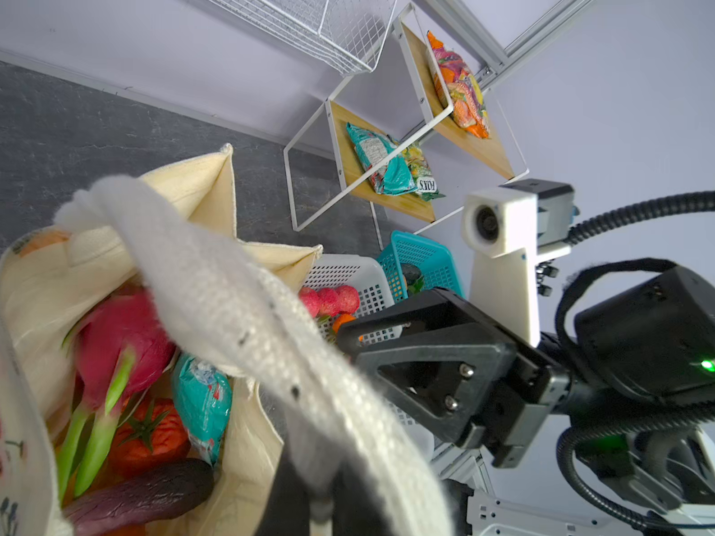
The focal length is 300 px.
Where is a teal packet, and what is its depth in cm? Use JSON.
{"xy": [202, 387], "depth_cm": 26.8}
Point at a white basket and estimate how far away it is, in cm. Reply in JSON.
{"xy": [355, 271], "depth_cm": 60.0}
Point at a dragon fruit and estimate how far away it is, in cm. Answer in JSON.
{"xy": [124, 347], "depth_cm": 27.2}
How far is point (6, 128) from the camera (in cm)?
40.1
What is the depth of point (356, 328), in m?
0.187
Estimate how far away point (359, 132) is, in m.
0.586
